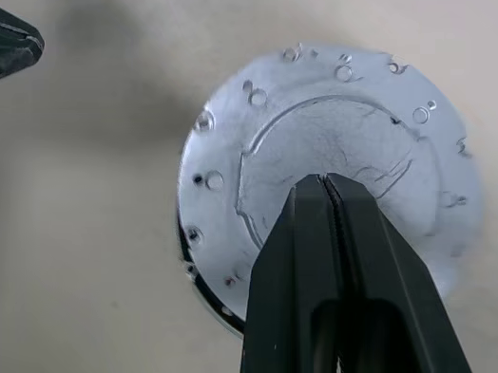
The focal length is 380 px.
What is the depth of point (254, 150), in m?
0.104
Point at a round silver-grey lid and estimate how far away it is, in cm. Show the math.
Position in the image: (355, 114)
Edges: (178, 195), (470, 157)
Size in the image = √((470 − 178)² + (195 − 157)²) = 294 px
Actual size ≈ 8.6 cm
Depth = focal length × actual size ÷ size in the image = 380 × 8.6 ÷ 294 = 11.1 cm
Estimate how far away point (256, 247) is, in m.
0.098
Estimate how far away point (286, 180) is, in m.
0.103
